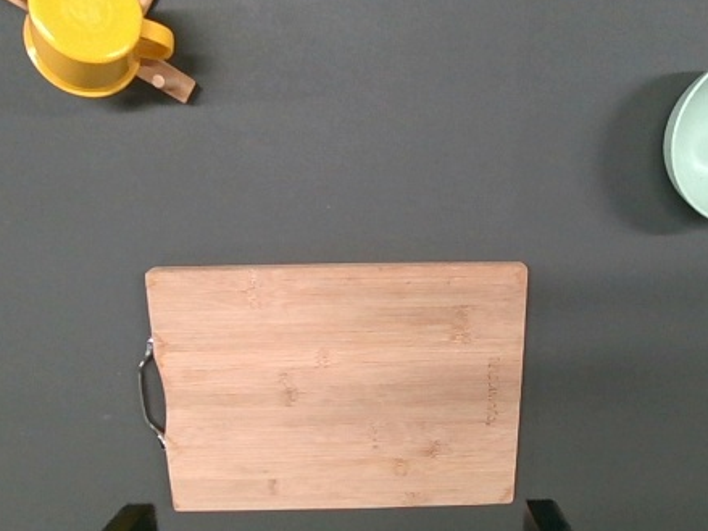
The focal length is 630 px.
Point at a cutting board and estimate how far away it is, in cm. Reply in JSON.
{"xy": [337, 383], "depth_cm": 56.9}
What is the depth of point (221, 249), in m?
0.542
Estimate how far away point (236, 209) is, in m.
0.533
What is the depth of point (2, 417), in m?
0.578
